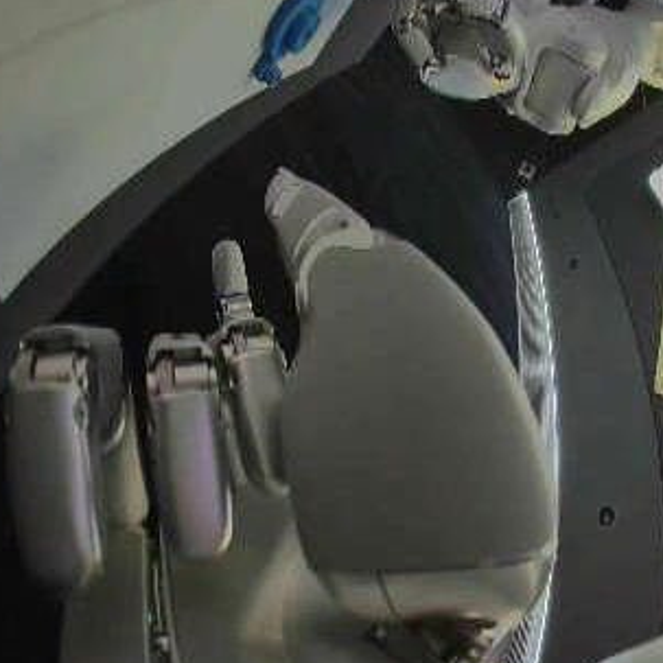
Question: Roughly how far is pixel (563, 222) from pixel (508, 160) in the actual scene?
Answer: around 68 centimetres

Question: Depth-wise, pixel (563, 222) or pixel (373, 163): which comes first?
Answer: pixel (373, 163)

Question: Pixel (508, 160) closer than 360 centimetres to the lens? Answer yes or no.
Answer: yes

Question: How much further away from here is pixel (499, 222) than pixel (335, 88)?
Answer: around 80 centimetres

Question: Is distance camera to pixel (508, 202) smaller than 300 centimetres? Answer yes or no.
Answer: yes

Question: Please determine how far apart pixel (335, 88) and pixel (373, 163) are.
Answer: around 35 centimetres

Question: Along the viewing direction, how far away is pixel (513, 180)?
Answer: around 221 centimetres

